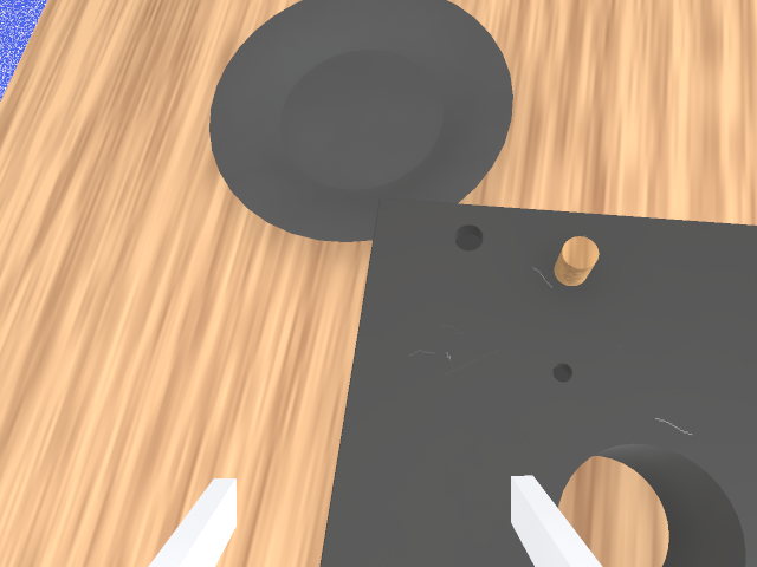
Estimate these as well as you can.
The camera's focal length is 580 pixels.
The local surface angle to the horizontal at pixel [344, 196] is 27 deg.
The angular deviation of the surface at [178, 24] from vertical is 90 deg.
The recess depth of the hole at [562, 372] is 0.007 meters.
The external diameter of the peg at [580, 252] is 0.011 meters.
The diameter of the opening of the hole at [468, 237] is 0.010 meters.
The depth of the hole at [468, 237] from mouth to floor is 0.008 meters.
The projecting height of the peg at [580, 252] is 0.016 meters.
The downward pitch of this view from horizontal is 69 deg.
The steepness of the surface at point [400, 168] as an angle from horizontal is 0 deg.
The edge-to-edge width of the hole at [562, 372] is 0.006 meters.
